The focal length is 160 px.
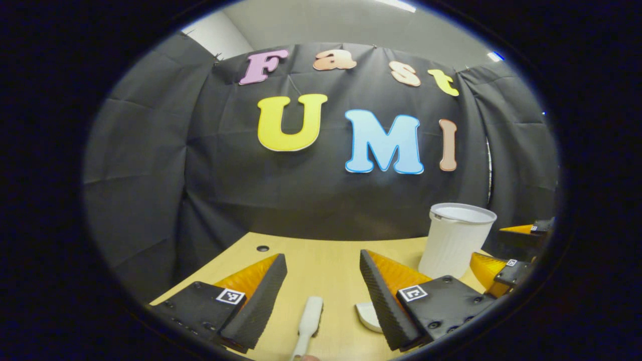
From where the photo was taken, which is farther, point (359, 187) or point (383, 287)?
point (359, 187)

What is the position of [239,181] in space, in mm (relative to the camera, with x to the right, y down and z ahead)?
(-358, -12, 647)

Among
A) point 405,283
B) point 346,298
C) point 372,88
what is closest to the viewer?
point 405,283

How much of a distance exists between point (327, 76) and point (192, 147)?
0.809 meters

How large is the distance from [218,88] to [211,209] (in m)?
0.770

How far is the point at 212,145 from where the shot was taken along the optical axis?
642 mm

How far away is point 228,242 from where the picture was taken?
673 millimetres

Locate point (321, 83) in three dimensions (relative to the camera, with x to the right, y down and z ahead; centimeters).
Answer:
(0.7, -52.6, 60.9)

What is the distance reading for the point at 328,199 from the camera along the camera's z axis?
0.637 metres

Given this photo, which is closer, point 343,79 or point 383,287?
point 383,287

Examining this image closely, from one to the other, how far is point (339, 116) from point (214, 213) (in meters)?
0.782

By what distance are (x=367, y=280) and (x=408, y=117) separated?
29.42 inches

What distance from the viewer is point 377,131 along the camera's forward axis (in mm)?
604

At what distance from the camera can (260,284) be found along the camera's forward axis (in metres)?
0.077

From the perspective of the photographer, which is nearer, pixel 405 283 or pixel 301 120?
pixel 405 283

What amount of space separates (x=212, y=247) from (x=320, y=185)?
0.718 meters

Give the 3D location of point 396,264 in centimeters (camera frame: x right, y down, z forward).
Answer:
(5.7, 6.9, 9.6)

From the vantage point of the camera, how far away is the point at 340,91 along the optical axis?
608 mm

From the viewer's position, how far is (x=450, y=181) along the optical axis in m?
0.608

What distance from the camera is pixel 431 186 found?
0.616 metres

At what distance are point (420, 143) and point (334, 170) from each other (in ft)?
1.389

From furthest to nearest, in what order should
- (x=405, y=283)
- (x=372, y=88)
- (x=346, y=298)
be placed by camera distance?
(x=372, y=88)
(x=346, y=298)
(x=405, y=283)

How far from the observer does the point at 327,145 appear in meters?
0.628
